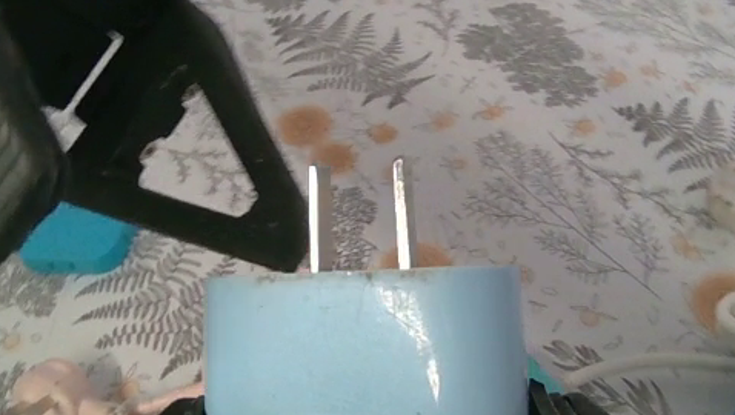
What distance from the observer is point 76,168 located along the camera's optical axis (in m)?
0.176

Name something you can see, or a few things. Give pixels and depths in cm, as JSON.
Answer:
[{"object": "pale-blue rounded plastic plug", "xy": [369, 408], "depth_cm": 7.4}]

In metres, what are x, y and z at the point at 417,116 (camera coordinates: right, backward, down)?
(0.035, -0.464, -0.064)

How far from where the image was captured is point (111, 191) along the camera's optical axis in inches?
6.76

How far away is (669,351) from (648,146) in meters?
0.149

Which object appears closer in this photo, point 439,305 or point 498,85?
point 439,305

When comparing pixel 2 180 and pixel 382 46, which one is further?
pixel 382 46

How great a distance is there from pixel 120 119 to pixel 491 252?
0.256 meters

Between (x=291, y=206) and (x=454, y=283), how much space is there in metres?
0.090

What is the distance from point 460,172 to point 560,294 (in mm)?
105

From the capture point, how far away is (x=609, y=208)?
0.400 m

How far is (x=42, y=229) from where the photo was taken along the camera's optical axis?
0.397 metres

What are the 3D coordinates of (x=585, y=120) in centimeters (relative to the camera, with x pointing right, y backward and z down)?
(14.9, -45.0, -5.9)

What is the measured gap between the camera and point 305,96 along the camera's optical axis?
1.590 feet

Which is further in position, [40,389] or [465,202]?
[465,202]

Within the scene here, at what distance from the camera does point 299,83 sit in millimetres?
495

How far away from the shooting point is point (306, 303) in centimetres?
7.8

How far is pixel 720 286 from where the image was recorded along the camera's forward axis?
360 millimetres
